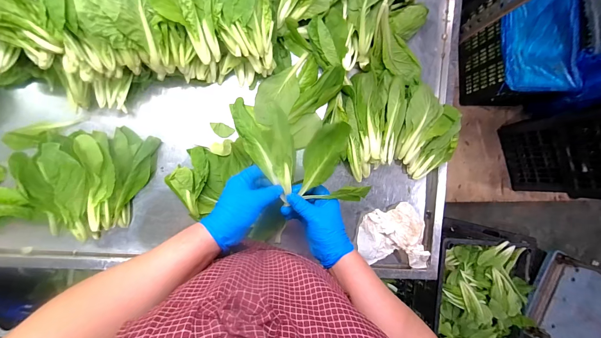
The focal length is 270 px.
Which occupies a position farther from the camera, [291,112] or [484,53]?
[484,53]

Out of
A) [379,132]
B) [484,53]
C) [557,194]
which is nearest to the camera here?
[379,132]

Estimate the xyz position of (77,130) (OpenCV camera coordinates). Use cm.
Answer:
(-39.8, -6.9, 48.2)

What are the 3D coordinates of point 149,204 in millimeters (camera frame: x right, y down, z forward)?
(-284, 67, 507)

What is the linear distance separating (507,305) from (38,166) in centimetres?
118.2

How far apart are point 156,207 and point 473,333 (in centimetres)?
93.8

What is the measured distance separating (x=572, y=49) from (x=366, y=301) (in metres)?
1.26

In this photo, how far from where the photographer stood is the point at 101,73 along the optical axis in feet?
1.40

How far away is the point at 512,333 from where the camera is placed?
86.3 centimetres

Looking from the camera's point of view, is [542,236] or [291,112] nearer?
[291,112]

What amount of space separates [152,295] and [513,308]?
1.01m

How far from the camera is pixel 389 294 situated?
1.277ft

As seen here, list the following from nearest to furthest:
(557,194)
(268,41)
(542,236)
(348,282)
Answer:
(348,282), (268,41), (557,194), (542,236)

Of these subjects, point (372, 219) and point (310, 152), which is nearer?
point (310, 152)

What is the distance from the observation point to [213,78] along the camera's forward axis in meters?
0.51

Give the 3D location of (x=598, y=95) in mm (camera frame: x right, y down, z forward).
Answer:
(1046, -257, 944)

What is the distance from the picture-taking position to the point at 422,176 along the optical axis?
0.57 meters

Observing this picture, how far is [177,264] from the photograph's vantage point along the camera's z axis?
0.33 meters

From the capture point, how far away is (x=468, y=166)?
1234mm

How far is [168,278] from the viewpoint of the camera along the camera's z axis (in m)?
0.32

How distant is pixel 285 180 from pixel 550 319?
1553 millimetres

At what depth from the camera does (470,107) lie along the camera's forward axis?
4.172 feet

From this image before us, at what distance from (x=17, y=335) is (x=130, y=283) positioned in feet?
0.30
